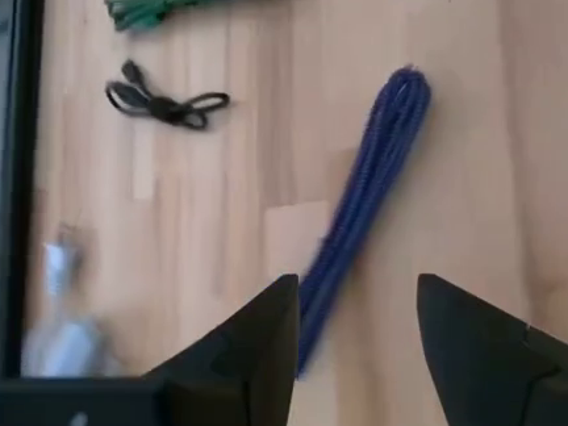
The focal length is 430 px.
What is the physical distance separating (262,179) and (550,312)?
0.165m

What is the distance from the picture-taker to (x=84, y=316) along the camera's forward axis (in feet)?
1.099

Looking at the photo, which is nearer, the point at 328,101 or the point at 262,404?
the point at 262,404

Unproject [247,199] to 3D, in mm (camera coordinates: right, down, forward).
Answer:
(-21, -8, 262)

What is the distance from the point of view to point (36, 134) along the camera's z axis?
407 millimetres

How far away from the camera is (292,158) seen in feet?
0.810

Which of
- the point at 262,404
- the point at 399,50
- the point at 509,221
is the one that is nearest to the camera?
the point at 262,404

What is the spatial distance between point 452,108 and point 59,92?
13.54 inches

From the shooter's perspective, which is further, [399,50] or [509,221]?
[399,50]

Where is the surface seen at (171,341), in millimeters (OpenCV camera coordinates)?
(-72, 83, 282)

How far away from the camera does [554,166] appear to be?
0.172m

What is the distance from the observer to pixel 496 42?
7.54 inches

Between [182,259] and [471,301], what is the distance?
0.748ft

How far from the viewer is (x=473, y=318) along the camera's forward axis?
7.5 cm

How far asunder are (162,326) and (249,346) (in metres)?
0.239

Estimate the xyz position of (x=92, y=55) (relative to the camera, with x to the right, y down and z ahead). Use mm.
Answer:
(-159, -131, 373)

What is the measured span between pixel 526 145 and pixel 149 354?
0.850ft

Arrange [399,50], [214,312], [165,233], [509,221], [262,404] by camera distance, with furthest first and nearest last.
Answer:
[165,233] > [214,312] > [399,50] > [509,221] > [262,404]

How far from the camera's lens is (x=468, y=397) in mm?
75

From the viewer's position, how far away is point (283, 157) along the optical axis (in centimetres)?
25.1

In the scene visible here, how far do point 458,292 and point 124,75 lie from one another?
31.4 cm

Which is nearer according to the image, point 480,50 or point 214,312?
point 480,50

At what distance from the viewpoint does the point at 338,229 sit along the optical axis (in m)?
0.209
